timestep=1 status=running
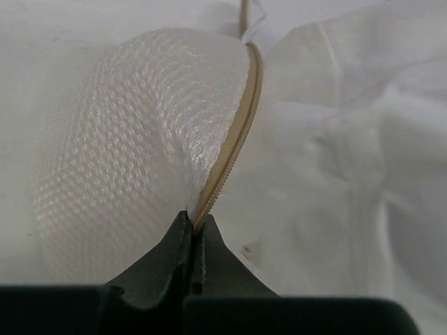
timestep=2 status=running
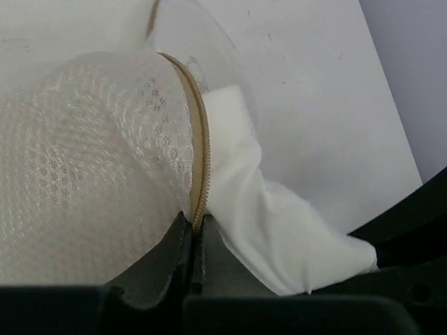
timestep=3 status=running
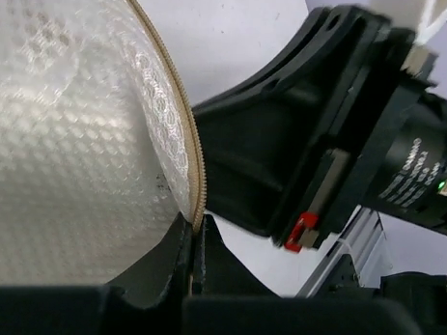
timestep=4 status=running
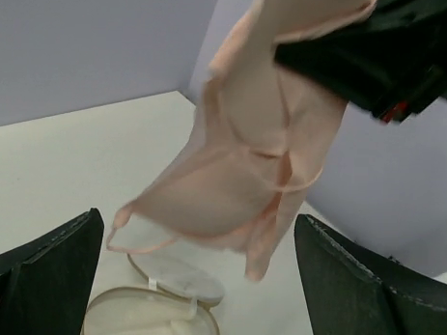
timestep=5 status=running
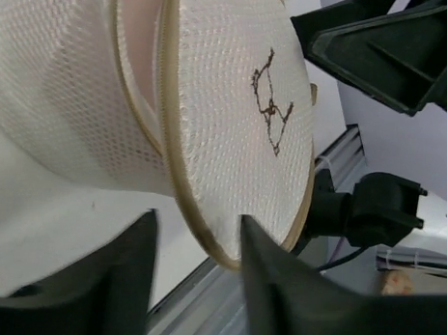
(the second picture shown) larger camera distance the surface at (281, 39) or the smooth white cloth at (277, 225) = surface at (281, 39)
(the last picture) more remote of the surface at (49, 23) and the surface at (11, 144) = surface at (11, 144)
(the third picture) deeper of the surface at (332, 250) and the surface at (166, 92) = surface at (332, 250)
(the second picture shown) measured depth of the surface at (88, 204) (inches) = 6.7
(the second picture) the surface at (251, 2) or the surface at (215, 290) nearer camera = surface at (215, 290)
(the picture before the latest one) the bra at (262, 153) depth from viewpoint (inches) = 10.8
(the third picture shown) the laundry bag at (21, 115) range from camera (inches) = 6.1
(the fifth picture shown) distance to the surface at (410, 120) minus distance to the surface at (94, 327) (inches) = 25.2
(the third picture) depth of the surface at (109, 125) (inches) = 6.2
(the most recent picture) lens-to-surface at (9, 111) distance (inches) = 9.1
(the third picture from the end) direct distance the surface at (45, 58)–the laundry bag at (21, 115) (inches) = 1.0
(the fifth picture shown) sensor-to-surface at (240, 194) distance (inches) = 7.1
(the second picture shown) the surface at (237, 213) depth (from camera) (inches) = 6.0
